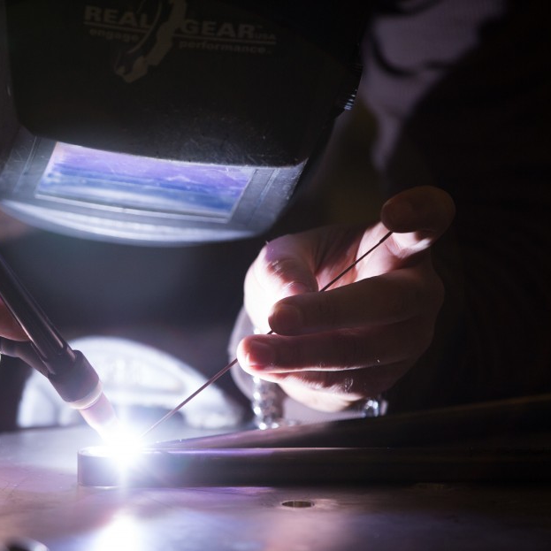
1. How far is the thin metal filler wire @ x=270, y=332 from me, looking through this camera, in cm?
49.1 centimeters
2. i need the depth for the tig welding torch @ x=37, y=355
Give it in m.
0.470 meters
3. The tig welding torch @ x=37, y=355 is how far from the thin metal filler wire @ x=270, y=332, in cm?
11.5 centimeters
